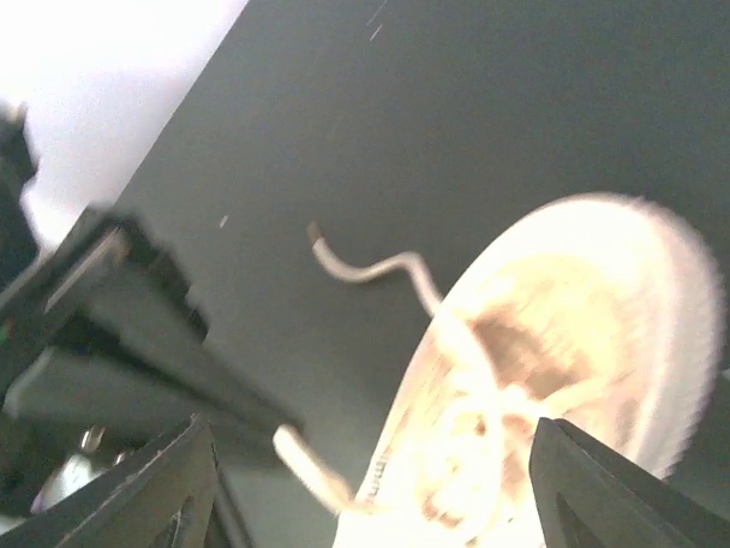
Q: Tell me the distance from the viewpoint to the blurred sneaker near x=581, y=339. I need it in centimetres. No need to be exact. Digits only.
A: 16
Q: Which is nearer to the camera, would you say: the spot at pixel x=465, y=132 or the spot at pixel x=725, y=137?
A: spot at pixel x=725, y=137
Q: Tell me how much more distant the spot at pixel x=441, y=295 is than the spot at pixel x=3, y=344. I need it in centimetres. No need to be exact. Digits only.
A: 12
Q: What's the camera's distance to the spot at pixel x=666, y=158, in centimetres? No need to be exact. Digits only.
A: 21
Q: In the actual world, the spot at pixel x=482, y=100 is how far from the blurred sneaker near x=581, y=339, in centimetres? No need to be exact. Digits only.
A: 18
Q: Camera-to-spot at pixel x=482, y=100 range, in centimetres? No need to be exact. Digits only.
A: 28
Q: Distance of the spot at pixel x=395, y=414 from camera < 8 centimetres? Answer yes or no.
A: no
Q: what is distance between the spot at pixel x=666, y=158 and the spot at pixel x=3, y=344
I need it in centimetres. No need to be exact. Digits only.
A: 26
